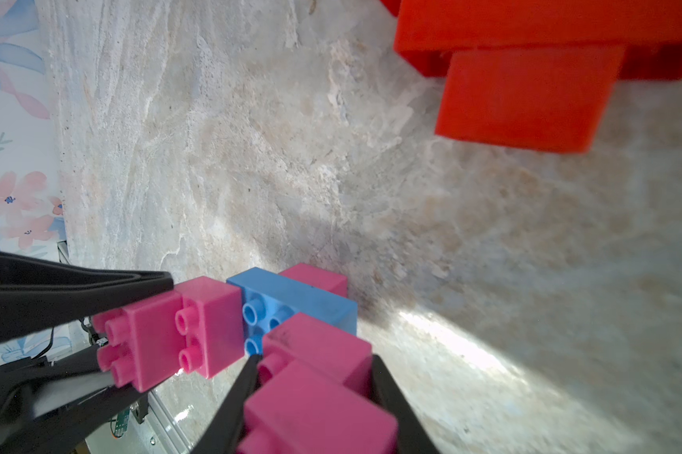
What lateral correction lines the TCP up with the red stepped lego assembly near (534, 47), in cm? 4.5 cm to the right
Measure the gap from the fingertips to the longer blue brick near (276, 297). (Unit: cm) 3.3 cm
What is the up/down distance the TCP must travel in the tool frame to align with the small pink brick near (207, 320), in cm? 0.6 cm up
Estimate how far the small pink brick near (207, 320) sits to the left or right of the gripper tips. (Unit: cm) 4.6 cm to the left
Q: Based on the wrist camera image, which vertical direction must the end effector shift to point directly at the red stepped lego assembly near (534, 47)? up
